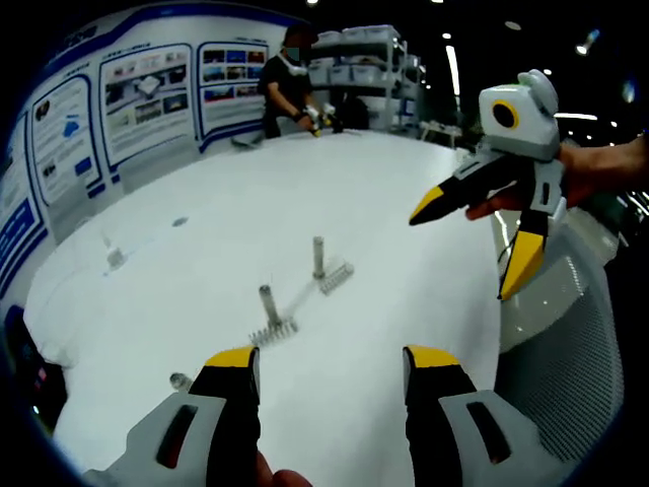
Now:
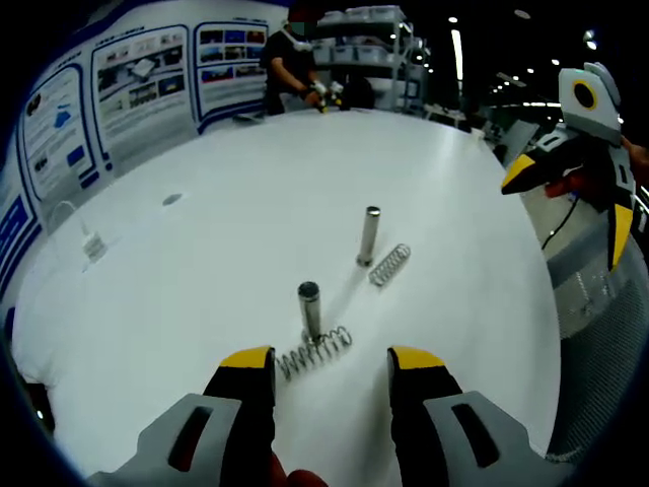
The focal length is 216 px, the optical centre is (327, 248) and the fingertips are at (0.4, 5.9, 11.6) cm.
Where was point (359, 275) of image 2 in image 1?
[312, 286]
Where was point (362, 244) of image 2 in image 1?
[314, 263]
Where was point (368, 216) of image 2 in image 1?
[315, 243]
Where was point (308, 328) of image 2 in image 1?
[270, 319]
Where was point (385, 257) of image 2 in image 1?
[334, 272]
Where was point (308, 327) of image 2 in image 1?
[270, 318]
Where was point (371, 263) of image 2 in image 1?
[323, 276]
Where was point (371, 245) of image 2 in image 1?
[321, 263]
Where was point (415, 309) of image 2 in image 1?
[350, 312]
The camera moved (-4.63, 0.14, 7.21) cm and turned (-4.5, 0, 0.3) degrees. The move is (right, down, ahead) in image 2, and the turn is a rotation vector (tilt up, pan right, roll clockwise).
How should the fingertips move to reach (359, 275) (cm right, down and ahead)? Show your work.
Same point in image 1: (312, 286)
Lens distortion: small
With the camera's turn undone = (312, 286) rotated by (4.5, 0, -0.3) degrees = (312, 269)
Parallax in x = 312 - 359 = -47 px
Pixels from centre = 312 - 327 = -15 px
Depth = (focal length · move right - pixels from centre · move ahead) / parallax = (216 · (-4.63) - (-15) · 7.21) / (-47) = (-1000.08 - (-108.15)) / (-47) = -891.93 / (-47) = 19.0 cm
Right of the camera = (x - centre x) · depth / focal length = (359 - 327) · 19.0 / 216 = 2.8 cm
Down from the camera = (y - centre y) · depth / focal length = (275 - 248) · 19.0 / 216 = 2.4 cm
Offset = (right, down, depth) - fingertips = (2.8, 2.4, 19.0) - (0.4, 5.9, 11.6) = (2.4, -3.5, 7.4) cm
Is that point where the fingertips would close? no
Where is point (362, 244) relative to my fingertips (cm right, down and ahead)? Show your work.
Same point in image 1: (314, 263)
Lens distortion: small
With the camera's turn undone = (314, 263) rotated by (4.5, 0, -0.3) degrees = (314, 246)
Parallax in x = 314 - 362 = -48 px
Pixels from centre = 314 - 327 = -13 px
Depth = (focal length · move right - pixels from centre · move ahead) / parallax = (216 · (-4.63) - (-13) · 7.21) / (-48) = (-1000.08 - (-93.73)) / (-48) = -906.35 / (-48) = 18.9 cm
Right of the camera = (x - centre x) · depth / focal length = (362 - 327) · 18.9 / 216 = 3.1 cm
Down from the camera = (y - centre y) · depth / focal length = (244 - 248) · 18.9 / 216 = -0.3 cm
Offset = (right, down, depth) - fingertips = (3.1, -0.3, 18.9) - (0.4, 5.9, 11.6) = (2.7, -6.2, 7.3) cm
Is that point where the fingertips would close? no
